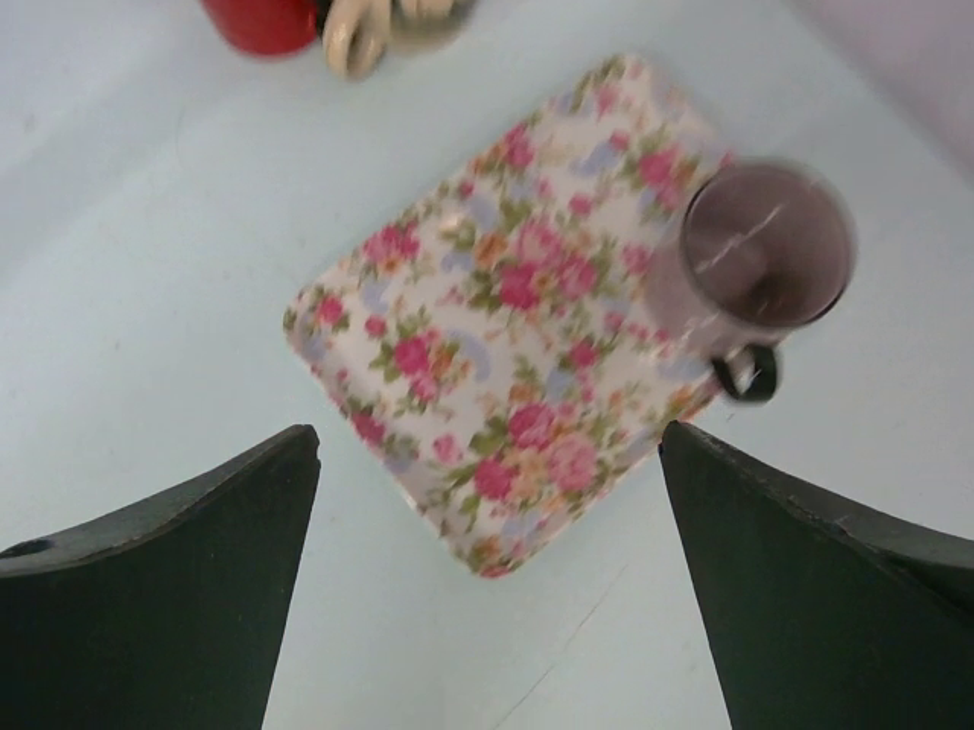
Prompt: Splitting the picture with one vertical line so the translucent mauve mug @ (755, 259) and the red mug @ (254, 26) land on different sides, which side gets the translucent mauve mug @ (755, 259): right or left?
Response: right

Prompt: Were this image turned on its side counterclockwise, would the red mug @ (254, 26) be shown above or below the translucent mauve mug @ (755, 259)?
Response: below

